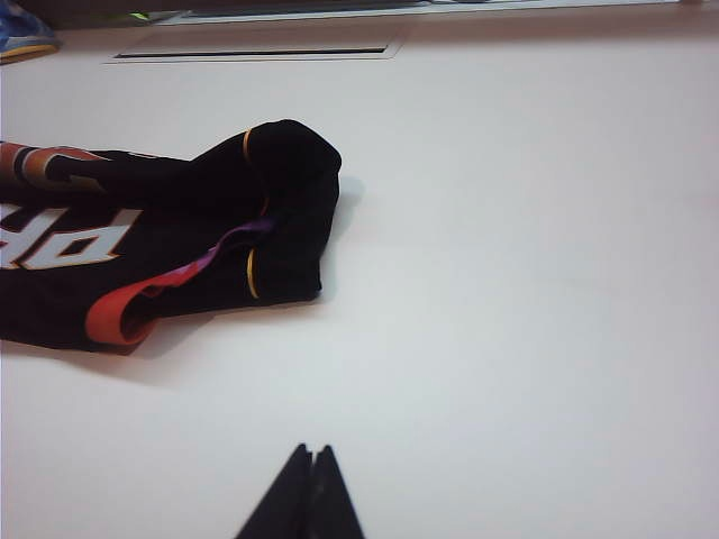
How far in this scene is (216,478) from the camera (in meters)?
0.210

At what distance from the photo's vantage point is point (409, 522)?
18.9 centimetres

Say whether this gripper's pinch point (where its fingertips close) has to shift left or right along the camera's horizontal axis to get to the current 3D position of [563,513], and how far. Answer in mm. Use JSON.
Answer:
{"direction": "right", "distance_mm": 80}

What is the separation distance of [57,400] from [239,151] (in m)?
0.171

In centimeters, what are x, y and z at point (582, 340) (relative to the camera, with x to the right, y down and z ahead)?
(10.2, 3.4, 24.1)

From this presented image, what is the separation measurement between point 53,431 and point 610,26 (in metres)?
0.602

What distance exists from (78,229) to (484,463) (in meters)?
0.307

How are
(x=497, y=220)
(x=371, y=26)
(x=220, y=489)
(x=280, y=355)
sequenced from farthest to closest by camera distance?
(x=371, y=26) > (x=497, y=220) > (x=280, y=355) > (x=220, y=489)

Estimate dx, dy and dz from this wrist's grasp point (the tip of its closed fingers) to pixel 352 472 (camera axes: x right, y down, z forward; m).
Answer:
(0.003, 0.045, 0.110)

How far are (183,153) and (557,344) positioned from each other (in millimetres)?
341

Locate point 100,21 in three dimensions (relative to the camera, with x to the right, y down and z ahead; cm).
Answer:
(-41.8, -38.8, 80.8)

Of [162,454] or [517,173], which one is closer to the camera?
[162,454]

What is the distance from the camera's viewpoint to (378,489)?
199mm

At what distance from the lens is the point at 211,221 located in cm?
34.3

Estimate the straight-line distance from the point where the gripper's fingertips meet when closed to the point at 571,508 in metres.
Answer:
0.133

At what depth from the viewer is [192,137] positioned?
0.458 metres

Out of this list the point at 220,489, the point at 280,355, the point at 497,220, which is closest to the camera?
the point at 220,489

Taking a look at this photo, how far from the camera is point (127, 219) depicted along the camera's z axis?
1.165 ft

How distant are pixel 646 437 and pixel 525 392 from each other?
4.8 cm

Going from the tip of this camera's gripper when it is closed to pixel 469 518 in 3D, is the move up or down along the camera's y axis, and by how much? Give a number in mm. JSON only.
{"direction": "down", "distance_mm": 54}

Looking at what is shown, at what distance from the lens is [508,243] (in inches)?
11.78

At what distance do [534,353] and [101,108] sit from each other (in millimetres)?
511

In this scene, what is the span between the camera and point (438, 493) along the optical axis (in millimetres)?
196

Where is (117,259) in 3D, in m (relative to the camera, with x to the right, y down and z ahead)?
(-0.155, -0.005, 0.320)

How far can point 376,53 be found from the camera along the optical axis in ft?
1.857

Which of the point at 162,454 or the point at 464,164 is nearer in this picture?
the point at 162,454

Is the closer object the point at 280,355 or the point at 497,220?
the point at 280,355
